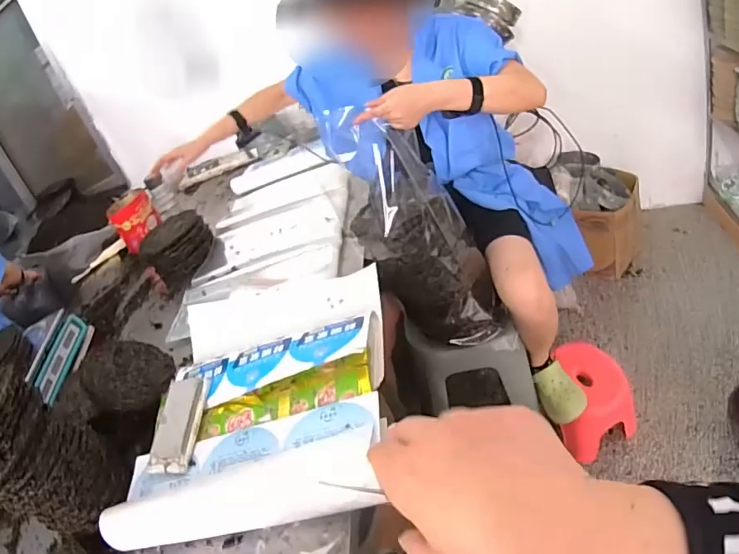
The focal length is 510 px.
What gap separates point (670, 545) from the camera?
14.7 cm

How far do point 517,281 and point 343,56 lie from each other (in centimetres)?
61.8

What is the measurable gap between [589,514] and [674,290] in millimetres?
1830

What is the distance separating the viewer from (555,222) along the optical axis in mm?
1247

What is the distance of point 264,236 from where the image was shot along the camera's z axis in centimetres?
133.2

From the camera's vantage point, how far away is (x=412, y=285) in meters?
1.042

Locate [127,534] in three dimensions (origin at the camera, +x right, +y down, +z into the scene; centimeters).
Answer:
(-39.5, 38.1, 66.2)

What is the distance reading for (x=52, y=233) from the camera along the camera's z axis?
1776mm

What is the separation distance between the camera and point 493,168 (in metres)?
1.156

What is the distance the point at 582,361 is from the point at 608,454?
283 millimetres

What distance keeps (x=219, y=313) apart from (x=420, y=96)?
0.596 metres

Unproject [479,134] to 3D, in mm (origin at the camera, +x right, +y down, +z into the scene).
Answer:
(239, -332, 1107)

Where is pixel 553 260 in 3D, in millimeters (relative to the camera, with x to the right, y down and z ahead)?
(460, -53, 1227)

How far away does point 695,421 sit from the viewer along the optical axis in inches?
49.00

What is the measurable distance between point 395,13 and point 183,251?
80.9 cm

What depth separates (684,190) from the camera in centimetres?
195.9

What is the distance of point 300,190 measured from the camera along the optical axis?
1.443m
